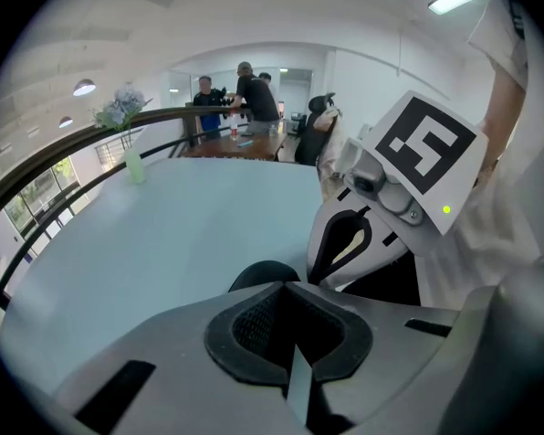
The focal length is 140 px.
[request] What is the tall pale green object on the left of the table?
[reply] It is a vase holding pale bluish flowers.
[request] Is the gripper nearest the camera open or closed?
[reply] Partly open
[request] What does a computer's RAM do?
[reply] It temporarily holds the data and programs the computer is currently using.
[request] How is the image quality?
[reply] Bright but slightly soft, with fisheye distortion
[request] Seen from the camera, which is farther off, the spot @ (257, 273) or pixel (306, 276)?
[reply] pixel (306, 276)
